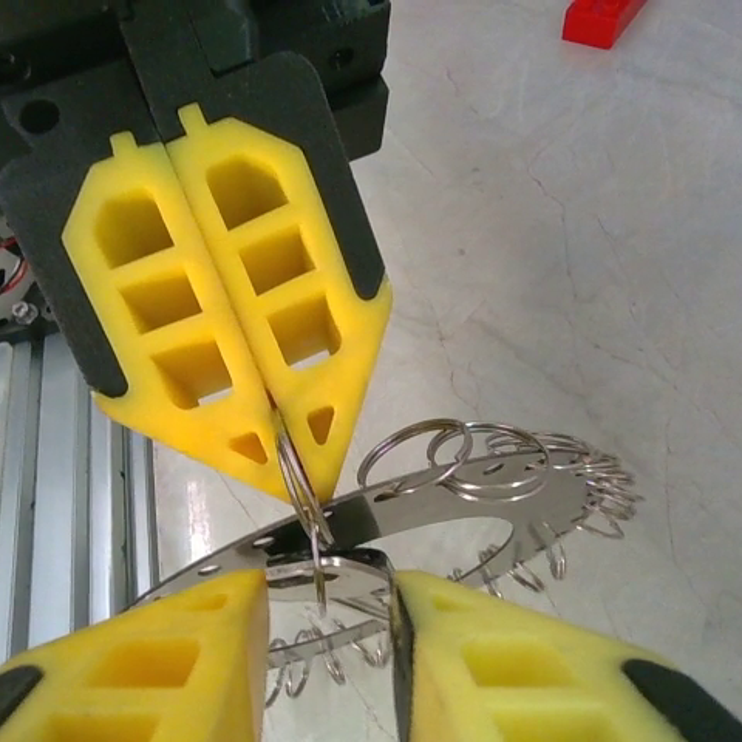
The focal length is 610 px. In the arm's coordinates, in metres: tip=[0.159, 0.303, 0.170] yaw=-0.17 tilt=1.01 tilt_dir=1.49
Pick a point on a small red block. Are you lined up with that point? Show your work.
Small red block: pixel (597, 30)
Spot straight below the gripper: (392, 681)
Gap right in the picture ≈ 0.150 m
Gap up in the picture ≈ 0.351 m
Picture right, in the arm's axes = (cos(yaw), sin(yaw)) = (cos(-0.17), sin(-0.17)) = (0.986, -0.169)
Picture up, in the arm's axes = (-sin(yaw), cos(yaw)) = (0.169, 0.986)
Move = gap right · picture right + gap up · picture up = 0.150 · (0.986, -0.169) + 0.351 · (0.169, 0.986) = (0.207, 0.321) m
Goal = tip + move = (0.159, 0.303) + (0.207, 0.321) = (0.366, 0.624) m
Length of the move = √(0.207² + 0.321²) = 0.382 m
Lined up (within 0.02 m)? 0.382 ≥ 0.02, so no
